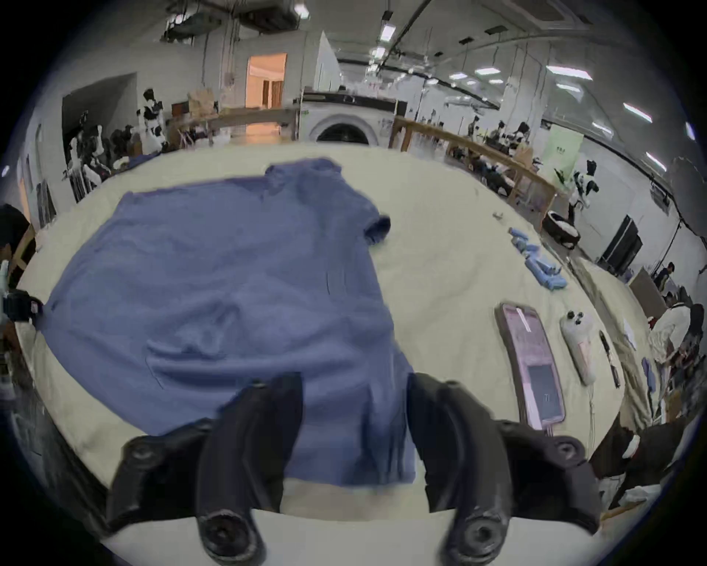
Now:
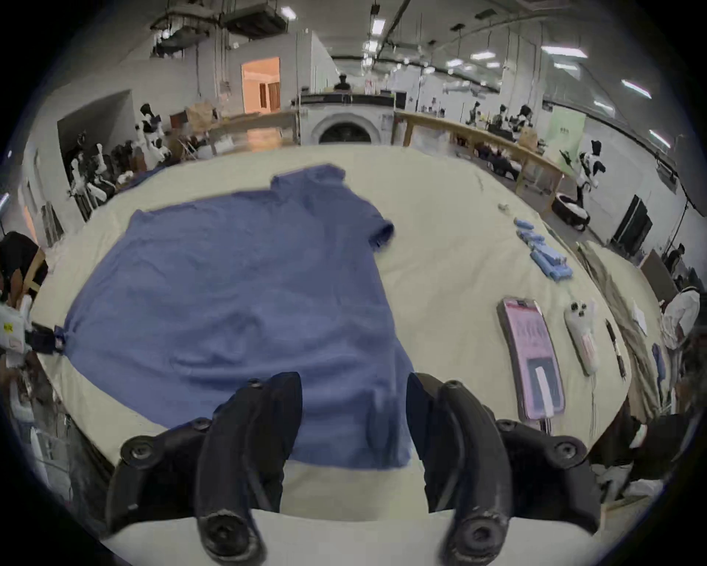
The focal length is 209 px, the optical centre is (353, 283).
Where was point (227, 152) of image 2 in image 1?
[224, 145]
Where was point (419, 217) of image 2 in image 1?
[416, 217]
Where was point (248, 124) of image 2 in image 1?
[248, 117]
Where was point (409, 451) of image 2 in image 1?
[410, 463]
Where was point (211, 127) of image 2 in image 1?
[211, 117]
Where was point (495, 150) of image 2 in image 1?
[490, 166]
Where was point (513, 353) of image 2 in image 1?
[512, 359]
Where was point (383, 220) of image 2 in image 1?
[379, 214]
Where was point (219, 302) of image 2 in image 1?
[200, 288]
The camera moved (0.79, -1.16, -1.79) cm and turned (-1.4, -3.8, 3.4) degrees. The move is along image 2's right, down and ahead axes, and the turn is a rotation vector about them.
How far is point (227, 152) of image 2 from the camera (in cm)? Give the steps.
In image 1: (224, 145)
Lens distortion: too large to triangulate
Depth by eye: about 140.3 cm
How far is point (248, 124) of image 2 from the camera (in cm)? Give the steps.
In image 1: (248, 117)
Lens distortion: too large to triangulate
Depth by eye: about 107.0 cm
